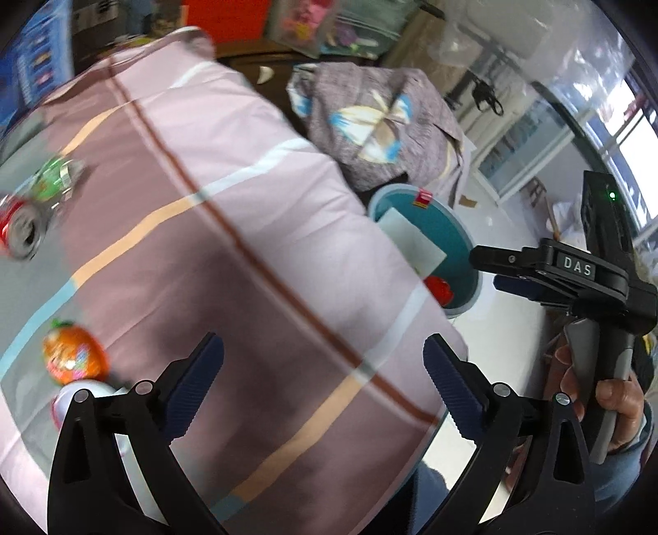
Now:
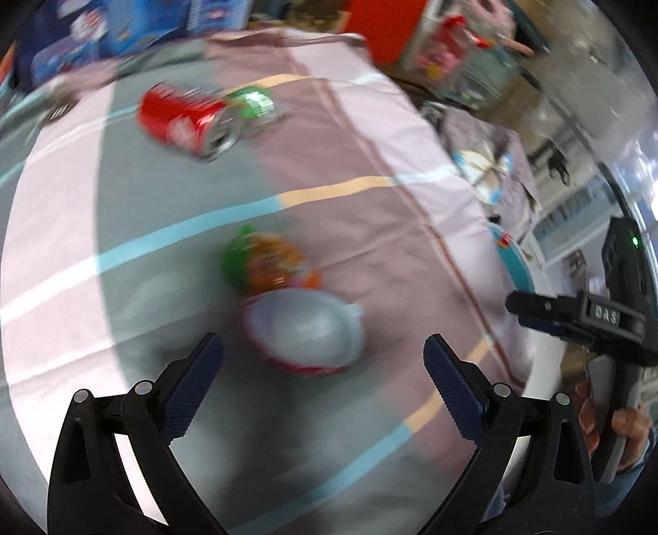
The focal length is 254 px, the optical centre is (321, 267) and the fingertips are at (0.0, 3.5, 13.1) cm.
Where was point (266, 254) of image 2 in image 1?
[52, 356]
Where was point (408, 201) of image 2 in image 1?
[212, 219]
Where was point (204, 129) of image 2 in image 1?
[6, 237]
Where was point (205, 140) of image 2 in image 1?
[15, 244]
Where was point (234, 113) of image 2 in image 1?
[30, 204]
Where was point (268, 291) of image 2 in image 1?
[65, 386]
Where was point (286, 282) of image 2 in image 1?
[71, 377]
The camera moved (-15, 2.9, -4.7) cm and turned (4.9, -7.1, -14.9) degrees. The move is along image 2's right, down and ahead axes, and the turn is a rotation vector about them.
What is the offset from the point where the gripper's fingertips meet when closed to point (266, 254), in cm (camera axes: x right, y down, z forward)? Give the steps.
Match in image 1: (52, 356)
Lens distortion: too large to triangulate
Depth ≈ 15.4 cm
Right of the camera = (x - centre x) × depth / focal length = (266 - 321) × 15.4 / 254 = -3.3 cm
Down from the camera = (y - centre y) × depth / focal length = (254 - 267) × 15.4 / 254 = -0.8 cm
Offset = (right, down, depth) - fingertips = (-3.3, -0.8, 15.4) - (0.0, 3.5, 13.1) = (-3.3, -4.3, 2.3) cm
Between the fingers? no
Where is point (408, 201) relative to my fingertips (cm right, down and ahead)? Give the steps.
Match in image 1: (212, 219)
Lens distortion: too large to triangulate
Depth ≈ 25.5 cm
Right of the camera ≈ 9.4 cm
Down from the camera ≈ -7.0 cm
Offset = (right, down, depth) - fingertips = (9.4, -7.0, 25.5) - (0.0, 3.5, 13.1) = (9.4, -10.5, 12.4) cm
Between the fingers? no
